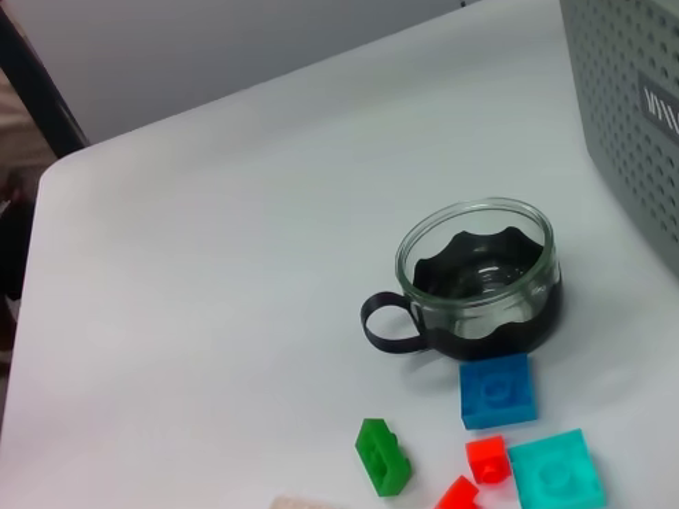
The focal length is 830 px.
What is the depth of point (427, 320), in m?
0.381
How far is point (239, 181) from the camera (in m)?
0.579
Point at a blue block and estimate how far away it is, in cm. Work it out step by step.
Position in the image: (495, 386)
Edges: (461, 398), (531, 386)
Size in pixels = √((531 - 461)² + (398 - 386)²) = 71 px
Actual size ≈ 3.1 cm
Distance from the camera = focal length · actual size / size in pixels = 830 · 3.1 / 71 = 36.2 cm
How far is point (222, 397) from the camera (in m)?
0.420
